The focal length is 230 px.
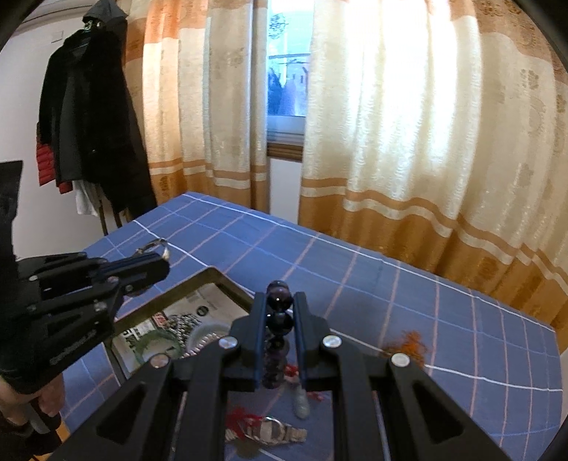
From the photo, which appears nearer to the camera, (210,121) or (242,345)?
(242,345)

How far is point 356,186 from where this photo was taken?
25.81 inches

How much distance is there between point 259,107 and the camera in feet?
2.434

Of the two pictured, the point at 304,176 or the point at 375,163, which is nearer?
the point at 375,163

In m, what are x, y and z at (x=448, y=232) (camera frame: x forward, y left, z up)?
(0.582, -0.529, 0.001)

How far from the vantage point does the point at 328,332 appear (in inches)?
3.39

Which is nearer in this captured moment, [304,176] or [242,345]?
[242,345]

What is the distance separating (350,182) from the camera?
66.0 centimetres

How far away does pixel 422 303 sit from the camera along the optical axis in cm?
31.5

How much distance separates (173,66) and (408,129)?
1.012m

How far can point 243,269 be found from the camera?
0.379 meters

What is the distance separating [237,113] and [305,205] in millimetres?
413

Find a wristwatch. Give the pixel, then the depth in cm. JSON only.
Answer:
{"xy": [272, 432], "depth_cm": 15.9}

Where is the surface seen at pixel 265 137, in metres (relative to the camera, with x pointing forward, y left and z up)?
(0.824, 0.069, 0.361)

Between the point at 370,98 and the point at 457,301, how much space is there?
54.7 cm

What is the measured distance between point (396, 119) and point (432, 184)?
252mm

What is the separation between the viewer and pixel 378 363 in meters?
0.068

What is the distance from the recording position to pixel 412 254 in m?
0.751
